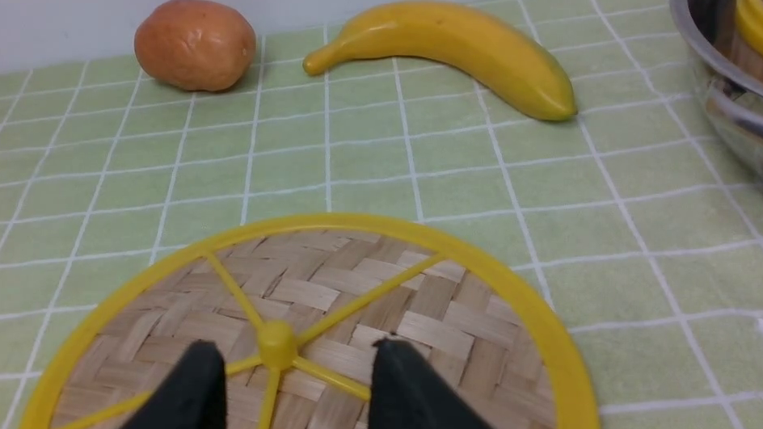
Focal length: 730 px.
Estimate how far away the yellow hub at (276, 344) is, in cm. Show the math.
Real size ≈ 2.0 cm
Opposite edges: (273, 320), (281, 370)
Size in pixels = √((281 - 273)² + (370 - 320)²) = 51 px
Distance from the camera = focal length · real size / size in pixels = 730 · 2.0 / 51 = 28.6 cm
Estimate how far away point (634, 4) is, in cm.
46.2
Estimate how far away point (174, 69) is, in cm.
46.1
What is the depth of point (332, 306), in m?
0.303
